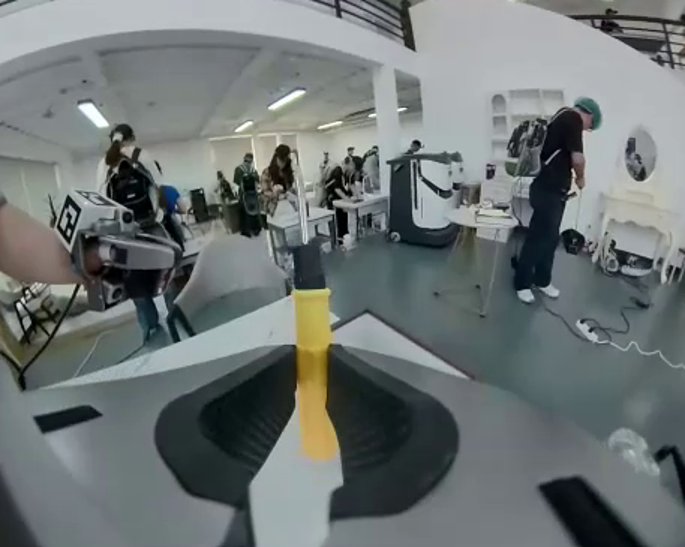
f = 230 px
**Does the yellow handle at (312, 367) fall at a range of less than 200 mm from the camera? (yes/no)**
Yes.

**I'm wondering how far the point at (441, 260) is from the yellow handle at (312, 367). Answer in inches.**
96.1 in.

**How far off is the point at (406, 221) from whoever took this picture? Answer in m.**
2.540 m.

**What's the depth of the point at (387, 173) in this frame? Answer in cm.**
284.7 cm.

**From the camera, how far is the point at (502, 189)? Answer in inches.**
91.8 in.

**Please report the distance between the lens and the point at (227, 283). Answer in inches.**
37.4 in.

